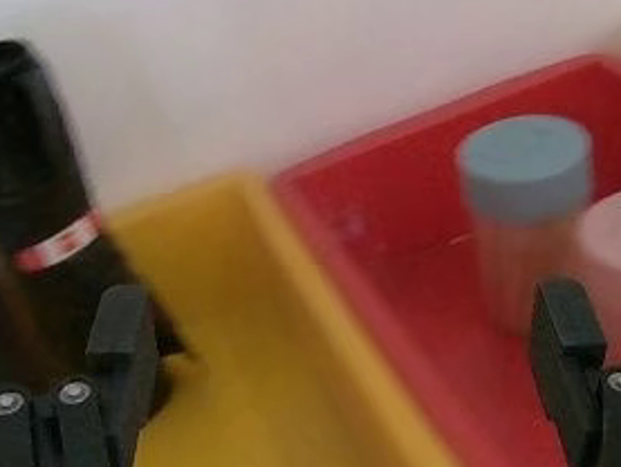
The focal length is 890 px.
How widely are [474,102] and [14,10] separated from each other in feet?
0.714

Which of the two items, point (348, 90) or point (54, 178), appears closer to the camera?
point (54, 178)

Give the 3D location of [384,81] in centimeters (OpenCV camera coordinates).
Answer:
(3.5, -7.2, 42.2)

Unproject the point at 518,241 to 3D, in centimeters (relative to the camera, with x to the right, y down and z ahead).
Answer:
(8.3, 0.3, 35.1)

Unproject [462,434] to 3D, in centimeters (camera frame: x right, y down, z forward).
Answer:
(4.5, 5.9, 26.0)

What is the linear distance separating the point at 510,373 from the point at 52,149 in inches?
8.13

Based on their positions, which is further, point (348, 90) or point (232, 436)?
point (348, 90)

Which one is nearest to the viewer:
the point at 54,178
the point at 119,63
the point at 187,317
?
the point at 54,178

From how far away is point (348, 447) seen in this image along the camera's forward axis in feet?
1.154

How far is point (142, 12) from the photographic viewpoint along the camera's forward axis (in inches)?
14.55

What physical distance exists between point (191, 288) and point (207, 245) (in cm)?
2.3

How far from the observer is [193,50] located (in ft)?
1.259

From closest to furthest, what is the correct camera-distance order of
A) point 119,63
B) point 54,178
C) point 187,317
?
point 54,178 < point 119,63 < point 187,317

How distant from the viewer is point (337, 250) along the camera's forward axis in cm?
35.4

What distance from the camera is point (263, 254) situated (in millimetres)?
408

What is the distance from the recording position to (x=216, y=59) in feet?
1.275

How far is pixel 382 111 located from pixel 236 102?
0.074m

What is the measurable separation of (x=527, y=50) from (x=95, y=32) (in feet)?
0.703

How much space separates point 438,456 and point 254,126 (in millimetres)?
202

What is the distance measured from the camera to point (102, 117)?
15.17 inches

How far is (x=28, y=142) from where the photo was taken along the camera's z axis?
1.054ft

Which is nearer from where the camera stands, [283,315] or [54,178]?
[54,178]

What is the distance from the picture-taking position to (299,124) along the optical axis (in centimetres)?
41.6
